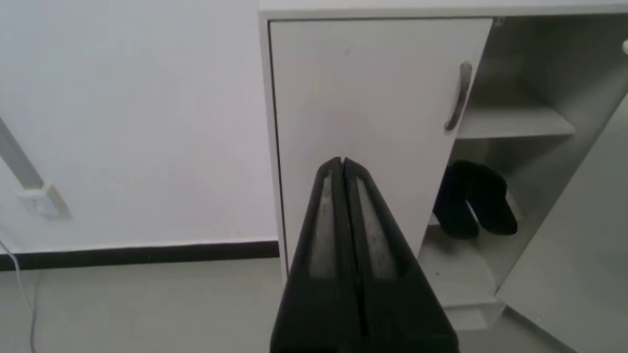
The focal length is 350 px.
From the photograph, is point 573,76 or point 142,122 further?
point 142,122

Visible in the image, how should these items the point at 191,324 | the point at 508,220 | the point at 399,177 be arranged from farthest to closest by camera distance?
the point at 191,324
the point at 508,220
the point at 399,177

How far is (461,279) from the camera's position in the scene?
0.865m

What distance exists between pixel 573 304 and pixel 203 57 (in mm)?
871

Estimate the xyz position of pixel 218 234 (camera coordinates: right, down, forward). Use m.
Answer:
(-0.272, 0.163, 0.997)

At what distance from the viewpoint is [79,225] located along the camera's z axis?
937 mm

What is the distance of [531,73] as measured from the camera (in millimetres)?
707

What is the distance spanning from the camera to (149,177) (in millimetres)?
850

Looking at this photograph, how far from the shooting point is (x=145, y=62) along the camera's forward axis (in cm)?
67.6

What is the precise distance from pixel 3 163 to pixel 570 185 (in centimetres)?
115.4

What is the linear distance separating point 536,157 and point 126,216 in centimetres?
97.5

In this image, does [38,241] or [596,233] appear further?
[38,241]

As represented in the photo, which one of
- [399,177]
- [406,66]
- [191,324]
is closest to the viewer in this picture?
[406,66]

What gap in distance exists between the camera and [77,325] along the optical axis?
91.9 centimetres

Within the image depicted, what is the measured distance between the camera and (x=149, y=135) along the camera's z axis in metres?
0.776

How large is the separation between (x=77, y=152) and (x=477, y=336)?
1.069 m

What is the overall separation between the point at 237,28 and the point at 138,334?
79.3cm

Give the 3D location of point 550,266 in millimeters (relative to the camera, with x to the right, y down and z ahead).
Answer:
(465, 176, 683)

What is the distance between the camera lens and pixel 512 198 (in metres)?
0.762

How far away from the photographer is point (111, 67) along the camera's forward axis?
0.676m

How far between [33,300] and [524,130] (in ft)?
4.155

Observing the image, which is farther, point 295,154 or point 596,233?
point 596,233

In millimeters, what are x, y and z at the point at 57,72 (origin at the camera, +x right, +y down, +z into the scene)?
(-492, -199, 676)
